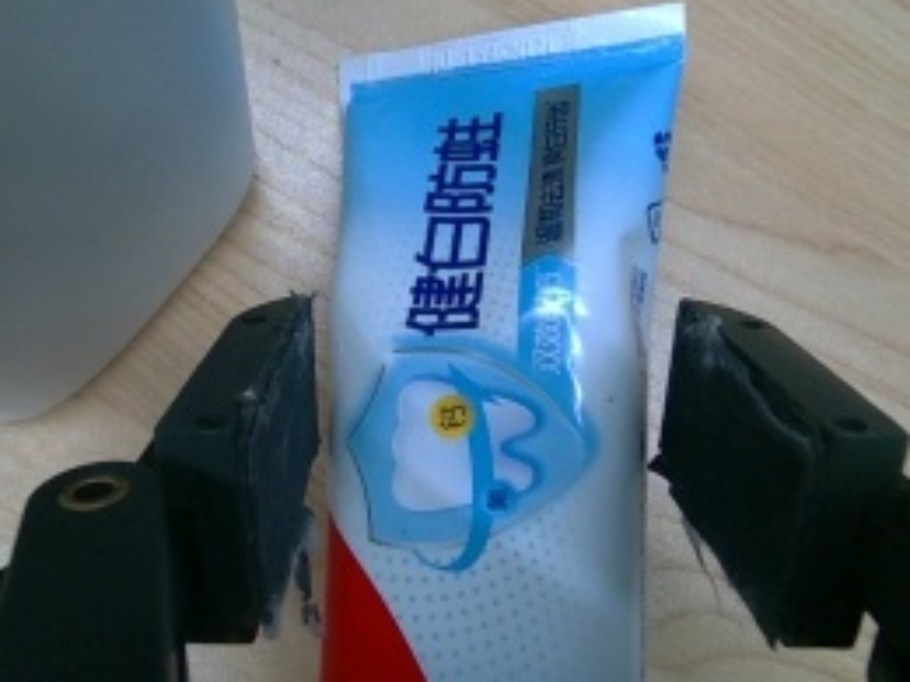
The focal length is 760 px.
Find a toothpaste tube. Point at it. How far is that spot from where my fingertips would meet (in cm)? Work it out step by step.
Where the fingertips would meet: at (488, 390), depth ≈ 11.2 cm
Toothpaste tube: at (509, 124), depth ≈ 11.9 cm
Forward = object depth − fingertip depth = 11.9 − 11.2 = 0.7 cm
Right of the fingertips ≈ 0.4 cm
Down from the fingertips ≈ -4.1 cm
Total distance = √(forward² + right² + down²) = √(0.7² + 0.4² + (-4.1)²) = 4.2 cm
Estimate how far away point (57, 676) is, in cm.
5.0
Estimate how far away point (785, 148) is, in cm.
14.5
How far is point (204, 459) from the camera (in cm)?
7.2
